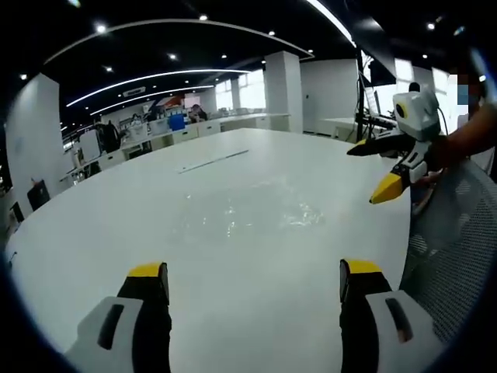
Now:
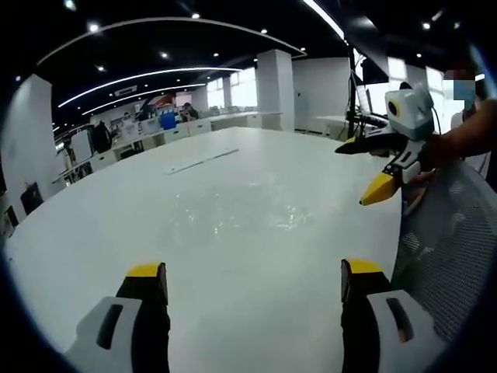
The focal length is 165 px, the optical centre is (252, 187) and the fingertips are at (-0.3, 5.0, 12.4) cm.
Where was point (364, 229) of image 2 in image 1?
[374, 228]
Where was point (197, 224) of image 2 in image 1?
[206, 223]
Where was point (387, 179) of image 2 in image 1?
[395, 179]
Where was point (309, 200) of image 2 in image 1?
[320, 200]
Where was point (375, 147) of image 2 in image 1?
[385, 149]
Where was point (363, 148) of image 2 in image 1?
[373, 150]
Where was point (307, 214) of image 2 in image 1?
[319, 214]
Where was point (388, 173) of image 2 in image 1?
[396, 173]
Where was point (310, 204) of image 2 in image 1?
[321, 204]
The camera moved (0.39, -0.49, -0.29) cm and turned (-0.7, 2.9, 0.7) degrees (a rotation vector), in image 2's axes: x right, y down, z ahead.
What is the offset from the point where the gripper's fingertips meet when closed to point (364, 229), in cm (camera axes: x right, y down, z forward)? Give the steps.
Match in image 1: (374, 228)
Lens distortion: too large to triangulate
Depth ~ 21.6 cm
Right of the camera ~ 18.2 cm
Down from the camera ~ 6.8 cm
From the fingertips = (right, down, depth) - fingertips = (18.2, 6.8, 21.6) - (-0.3, 5.0, 12.4) = (18.5, 1.8, 9.2) cm
Between the fingers? no
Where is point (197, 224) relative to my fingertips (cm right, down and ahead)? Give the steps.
Match in image 1: (206, 223)
Lens distortion: small
With the camera's turn undone = (206, 223) rotated by (0.7, -2.9, -0.7) degrees = (197, 222)
Parallax in y = 222 - 224 = -2 px, too small to triangulate
Depth ~ 26.2 cm
Right of the camera ~ -9.3 cm
Down from the camera ~ 6.2 cm
From the fingertips = (right, down, depth) - fingertips = (-9.3, 6.2, 26.2) - (-0.3, 5.0, 12.4) = (-9.0, 1.2, 13.8) cm
Between the fingers? no
